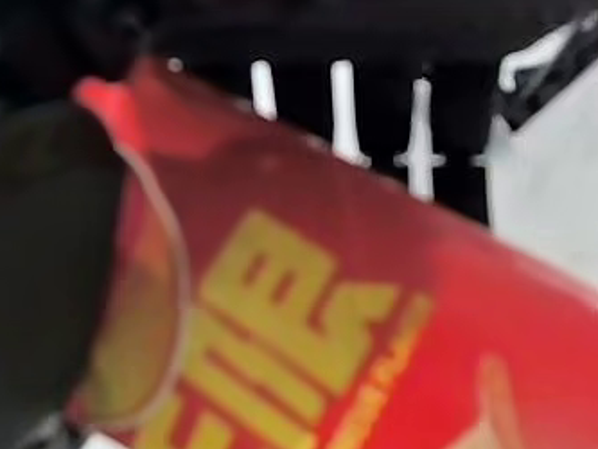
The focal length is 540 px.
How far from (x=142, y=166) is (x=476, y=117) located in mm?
63

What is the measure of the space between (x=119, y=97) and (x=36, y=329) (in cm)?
3.4

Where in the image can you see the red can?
[507,417]

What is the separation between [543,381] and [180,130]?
6.4 centimetres

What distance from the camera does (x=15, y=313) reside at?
0.073 metres

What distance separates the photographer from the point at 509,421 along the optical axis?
76 millimetres

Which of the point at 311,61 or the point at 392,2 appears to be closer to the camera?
the point at 392,2

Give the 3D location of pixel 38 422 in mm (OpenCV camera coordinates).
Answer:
(-37, 29, 87)

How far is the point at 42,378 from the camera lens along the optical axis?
82mm

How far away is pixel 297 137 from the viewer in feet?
0.279

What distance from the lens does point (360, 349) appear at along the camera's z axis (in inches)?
3.20

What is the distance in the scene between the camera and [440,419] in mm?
79

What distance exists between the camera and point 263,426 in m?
0.086

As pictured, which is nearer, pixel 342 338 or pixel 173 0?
pixel 173 0

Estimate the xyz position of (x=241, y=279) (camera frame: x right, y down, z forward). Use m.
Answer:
(-0.008, 0.008, 0.083)

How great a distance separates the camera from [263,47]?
7.1cm

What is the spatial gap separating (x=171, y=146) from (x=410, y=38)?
3.8cm
